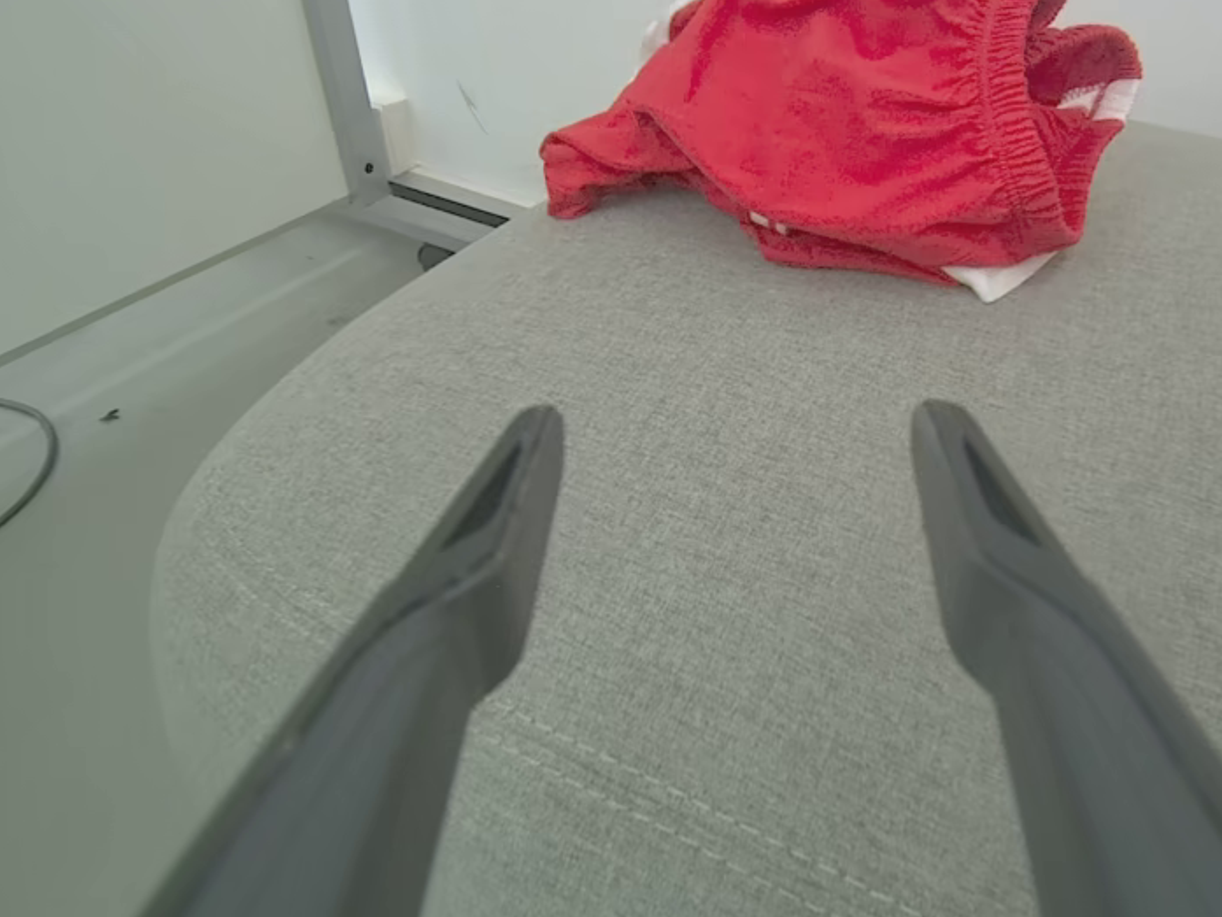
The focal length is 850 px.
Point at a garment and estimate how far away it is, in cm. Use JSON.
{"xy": [861, 95], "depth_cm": 30.0}
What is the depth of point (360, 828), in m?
0.061
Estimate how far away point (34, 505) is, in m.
0.734
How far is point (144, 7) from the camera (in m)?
0.742
